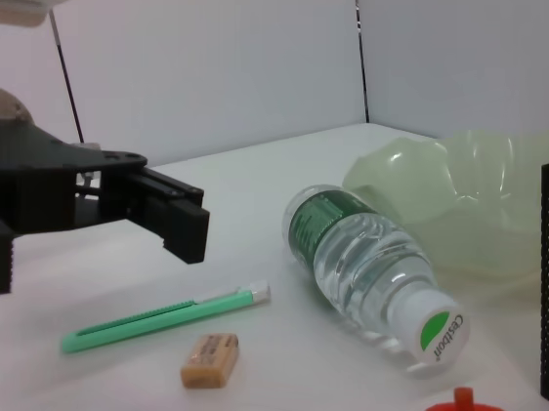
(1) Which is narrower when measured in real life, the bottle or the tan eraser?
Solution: the tan eraser
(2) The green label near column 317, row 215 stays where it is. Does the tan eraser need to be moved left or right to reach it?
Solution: right
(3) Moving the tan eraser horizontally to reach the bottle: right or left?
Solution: right
